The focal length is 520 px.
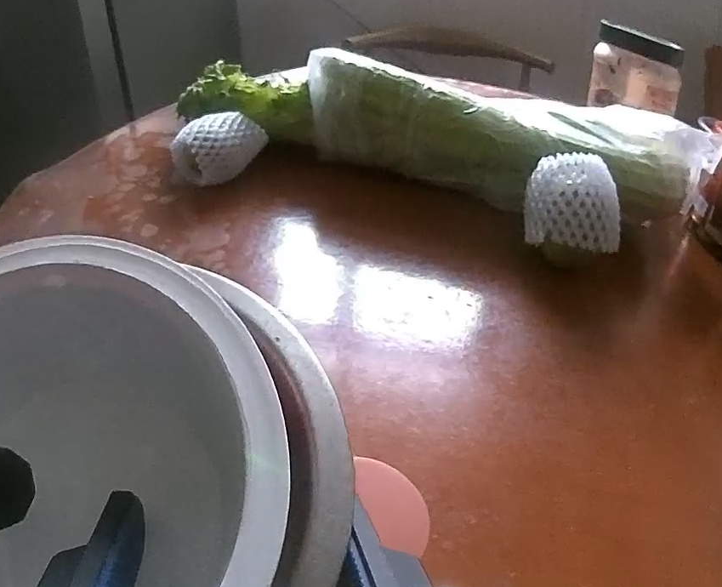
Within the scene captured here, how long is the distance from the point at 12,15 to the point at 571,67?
122.2 centimetres

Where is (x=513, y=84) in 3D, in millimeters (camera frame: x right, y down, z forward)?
(398, -521, 1206)

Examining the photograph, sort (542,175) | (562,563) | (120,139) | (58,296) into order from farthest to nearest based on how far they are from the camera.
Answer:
(120,139) → (542,175) → (562,563) → (58,296)

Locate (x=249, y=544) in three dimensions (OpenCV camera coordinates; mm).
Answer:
(-17, 40, 77)

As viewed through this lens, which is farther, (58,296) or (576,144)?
(576,144)

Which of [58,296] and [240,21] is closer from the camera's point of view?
[58,296]

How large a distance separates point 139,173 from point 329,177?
0.509ft

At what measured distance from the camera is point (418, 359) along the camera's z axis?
9.69 inches

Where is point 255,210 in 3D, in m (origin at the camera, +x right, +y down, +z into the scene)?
(-0.069, -0.057, 0.346)

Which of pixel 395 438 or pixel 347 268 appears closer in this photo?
pixel 395 438

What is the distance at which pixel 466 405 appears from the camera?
0.742 feet

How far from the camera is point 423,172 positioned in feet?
1.222

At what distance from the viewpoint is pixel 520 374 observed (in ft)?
0.800

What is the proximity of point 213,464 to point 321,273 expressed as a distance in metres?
0.188

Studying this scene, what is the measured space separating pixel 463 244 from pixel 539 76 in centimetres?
111.2

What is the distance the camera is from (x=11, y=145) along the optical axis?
0.815 metres

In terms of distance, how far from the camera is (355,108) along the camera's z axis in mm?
354

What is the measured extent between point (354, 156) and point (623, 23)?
1.147m

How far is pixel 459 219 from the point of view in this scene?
0.352 meters

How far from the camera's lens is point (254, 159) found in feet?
1.350

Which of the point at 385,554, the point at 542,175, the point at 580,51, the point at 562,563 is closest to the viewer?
the point at 385,554

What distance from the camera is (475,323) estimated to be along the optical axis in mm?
270
